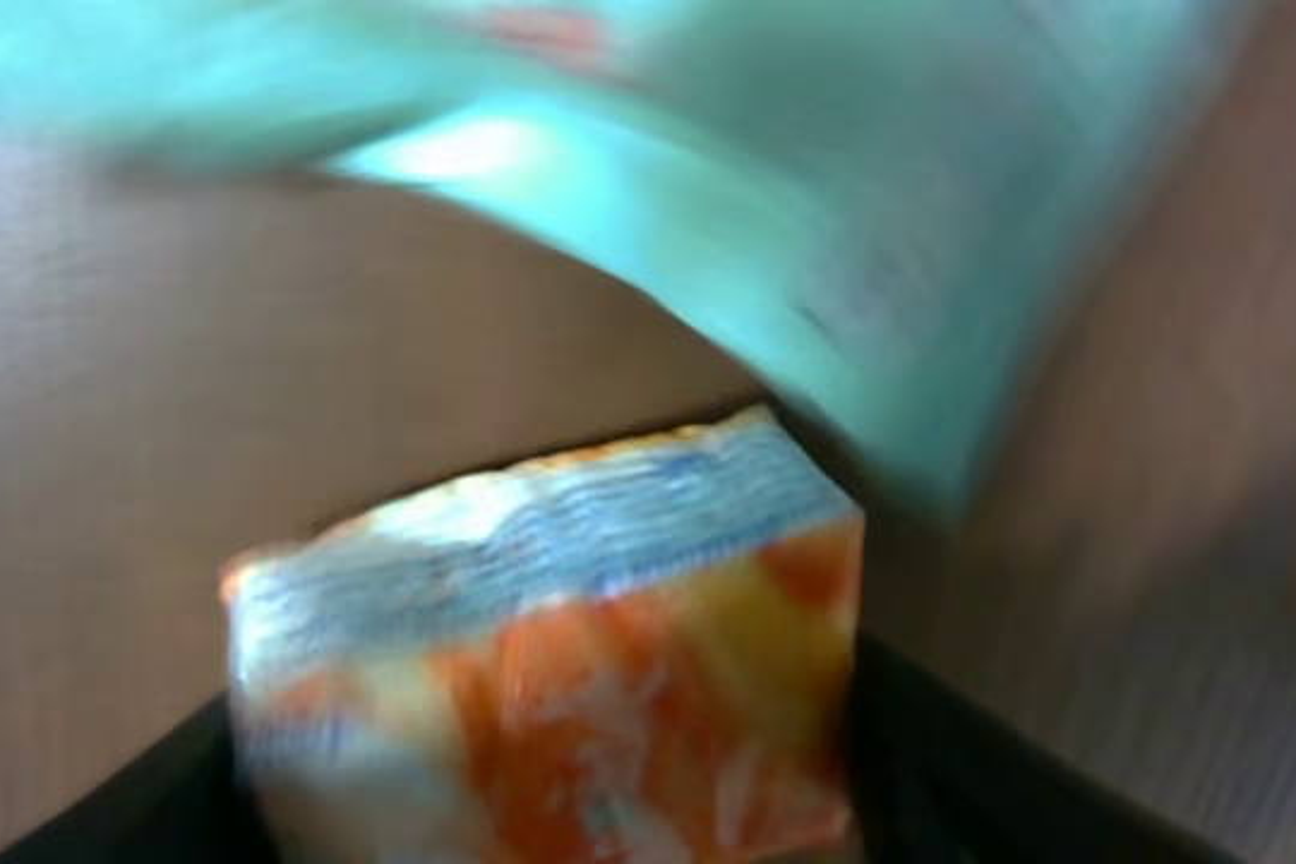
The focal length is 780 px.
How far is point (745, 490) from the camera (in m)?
0.088
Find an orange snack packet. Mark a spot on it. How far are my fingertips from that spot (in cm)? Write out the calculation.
Where the fingertips would meet: pixel (548, 714), depth ≈ 9.5 cm
Orange snack packet: pixel (543, 656), depth ≈ 7.8 cm
Ahead = object depth − fingertip depth = 7.8 − 9.5 = -1.7 cm
Right of the fingertips ≈ 0.0 cm
Down from the fingertips ≈ -1.2 cm
Total distance = √(ahead² + right² + down²) = √((-1.7)² + 0.0² + (-1.2)²) = 2.1 cm
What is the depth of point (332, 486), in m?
0.097
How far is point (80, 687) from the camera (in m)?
0.099
